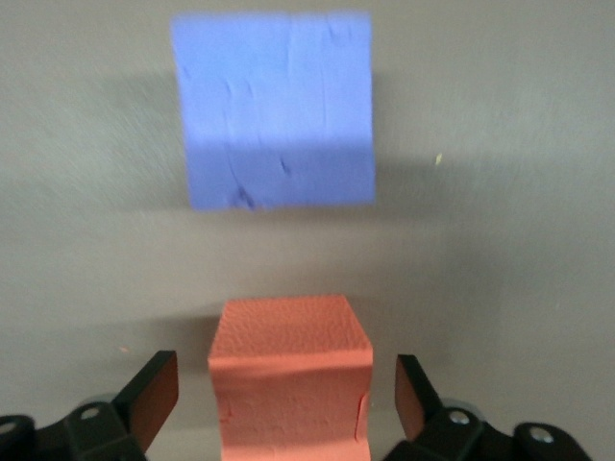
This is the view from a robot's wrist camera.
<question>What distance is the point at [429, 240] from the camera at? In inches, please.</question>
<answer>7.7 inches</answer>
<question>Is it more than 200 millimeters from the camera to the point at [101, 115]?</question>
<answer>no</answer>
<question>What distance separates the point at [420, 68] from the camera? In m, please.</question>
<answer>0.179 meters</answer>
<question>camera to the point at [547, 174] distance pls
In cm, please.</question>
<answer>19.6 centimeters</answer>
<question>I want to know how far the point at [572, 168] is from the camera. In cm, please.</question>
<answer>19.7 centimeters</answer>
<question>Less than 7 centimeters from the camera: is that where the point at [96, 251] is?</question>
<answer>no</answer>
